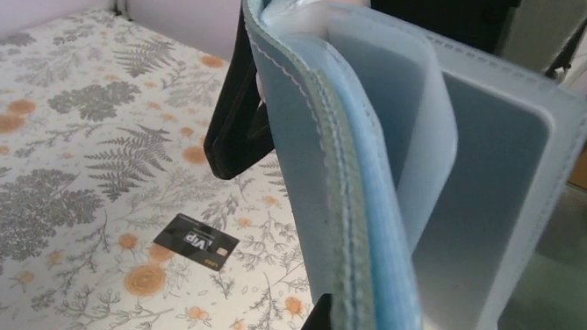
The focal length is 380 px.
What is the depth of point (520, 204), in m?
0.09
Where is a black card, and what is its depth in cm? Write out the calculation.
Location: (189, 237)
Edge pixels: (166, 227), (228, 255)
Span in pixels = sqrt((228 - 166)**2 + (255 - 227)**2) = 68 px
Physical span ~ 8.4 cm
Distance from the camera = focal length * physical span / span in pixels = 380 * 8.4 / 68 = 46.9 cm
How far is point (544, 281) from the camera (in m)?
0.61
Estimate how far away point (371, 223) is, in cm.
7.1
